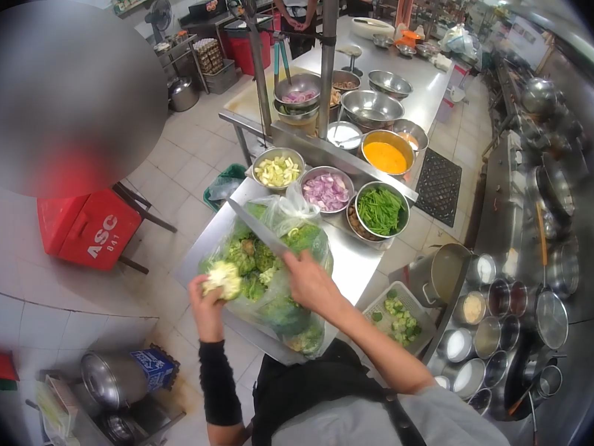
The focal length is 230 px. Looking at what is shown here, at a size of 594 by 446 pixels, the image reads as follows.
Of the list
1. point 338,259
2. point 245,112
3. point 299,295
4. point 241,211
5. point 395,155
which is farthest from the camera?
point 245,112

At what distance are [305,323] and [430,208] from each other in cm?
175.2

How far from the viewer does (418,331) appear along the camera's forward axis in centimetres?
101.0

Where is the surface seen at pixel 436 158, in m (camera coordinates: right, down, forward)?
(1.445, -0.677, 1.982)

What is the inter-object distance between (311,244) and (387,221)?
0.257 metres

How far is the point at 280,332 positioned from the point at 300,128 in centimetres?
67.6

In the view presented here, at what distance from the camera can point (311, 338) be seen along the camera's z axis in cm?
52.3

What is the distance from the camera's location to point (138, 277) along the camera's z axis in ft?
5.274

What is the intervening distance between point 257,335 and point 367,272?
1.271ft

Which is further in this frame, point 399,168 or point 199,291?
point 399,168

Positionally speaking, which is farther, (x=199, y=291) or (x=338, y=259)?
(x=338, y=259)

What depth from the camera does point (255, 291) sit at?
1.853 feet

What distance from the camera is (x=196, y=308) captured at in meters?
0.397

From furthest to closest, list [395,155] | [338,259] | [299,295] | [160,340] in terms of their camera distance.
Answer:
[160,340] → [395,155] → [338,259] → [299,295]

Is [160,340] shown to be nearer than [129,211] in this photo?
No

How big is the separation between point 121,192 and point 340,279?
1.377 m

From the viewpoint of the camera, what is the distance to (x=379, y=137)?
2.466 feet

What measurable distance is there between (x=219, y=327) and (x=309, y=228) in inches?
12.20

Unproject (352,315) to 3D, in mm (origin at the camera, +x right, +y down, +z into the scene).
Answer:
(100, 166, 380)

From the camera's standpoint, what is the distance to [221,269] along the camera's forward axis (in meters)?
0.461

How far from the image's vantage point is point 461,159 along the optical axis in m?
2.005

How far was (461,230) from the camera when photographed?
171.1 cm

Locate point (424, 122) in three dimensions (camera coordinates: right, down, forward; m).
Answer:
(0.684, -0.544, 1.005)
